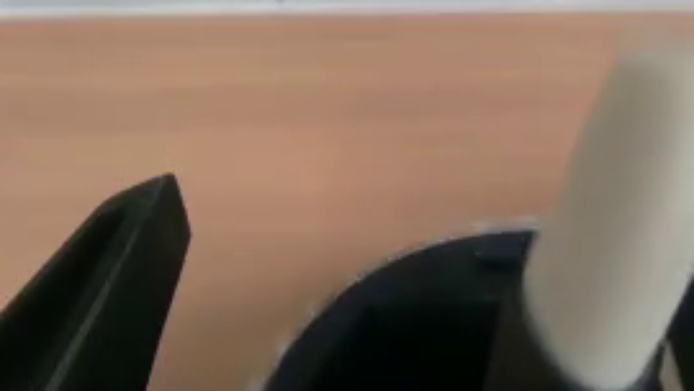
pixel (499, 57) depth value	62.0 centimeters.
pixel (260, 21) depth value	65.7 centimeters.
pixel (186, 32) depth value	64.5 centimeters.
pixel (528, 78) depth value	60.2 centimeters.
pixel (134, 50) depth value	62.3 centimeters.
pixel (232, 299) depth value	45.2 centimeters.
